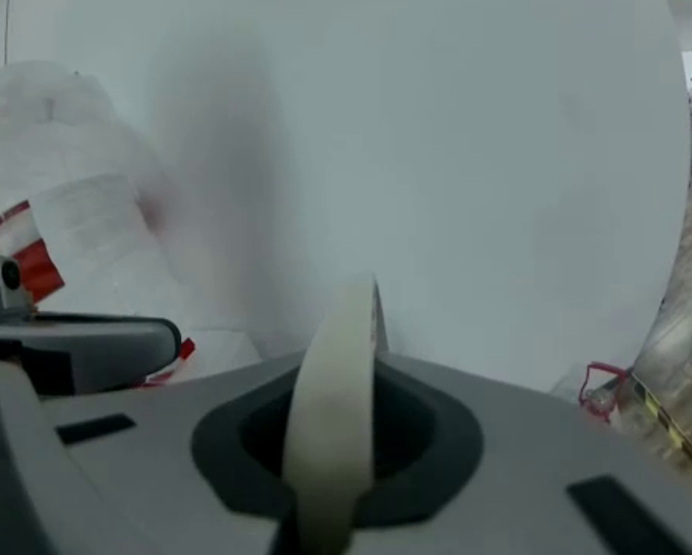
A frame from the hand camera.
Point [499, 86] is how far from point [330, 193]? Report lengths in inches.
11.4in

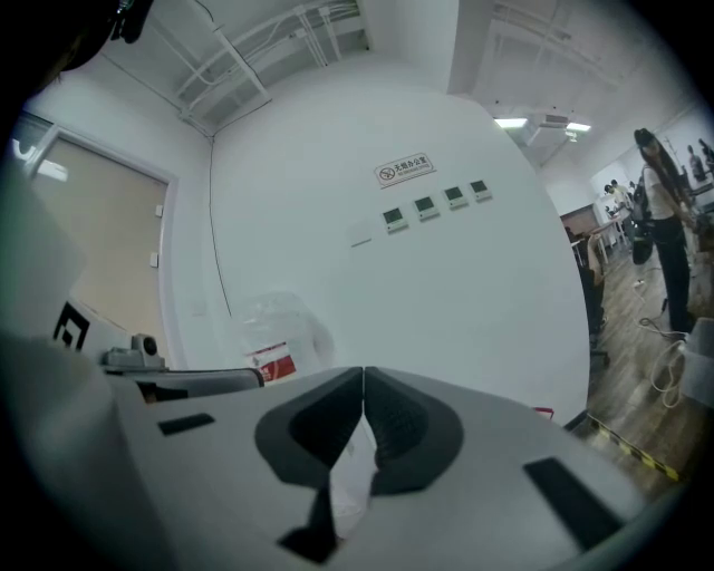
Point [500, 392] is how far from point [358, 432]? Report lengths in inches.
24.4in

